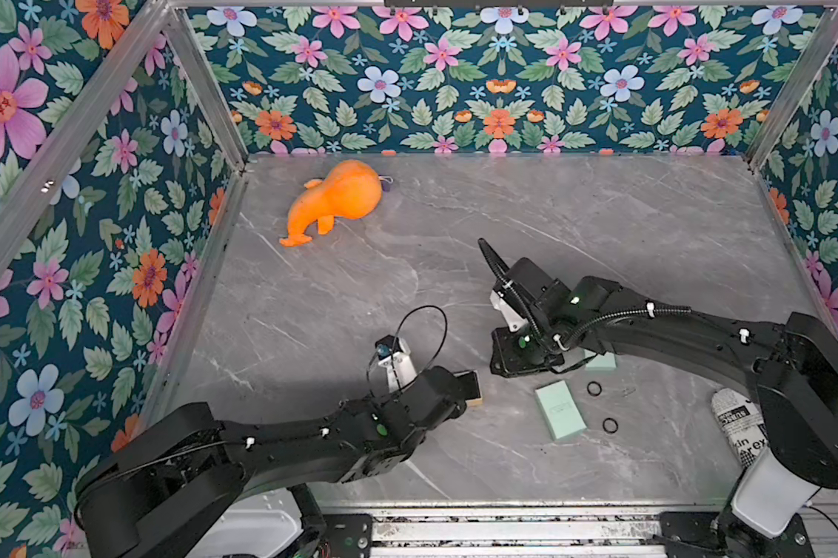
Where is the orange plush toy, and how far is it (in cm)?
(352, 189), 108.3 cm
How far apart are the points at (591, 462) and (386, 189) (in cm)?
63.2
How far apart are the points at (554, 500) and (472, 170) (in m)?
0.664
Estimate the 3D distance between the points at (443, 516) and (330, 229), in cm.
56.6
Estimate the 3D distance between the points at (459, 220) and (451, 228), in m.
0.023
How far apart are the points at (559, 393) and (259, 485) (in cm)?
50.6
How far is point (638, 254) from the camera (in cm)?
106.8
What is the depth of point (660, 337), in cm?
55.7
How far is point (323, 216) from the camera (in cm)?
108.7
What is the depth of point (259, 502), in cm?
58.6
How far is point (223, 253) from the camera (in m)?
1.091
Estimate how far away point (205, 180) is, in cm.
114.6
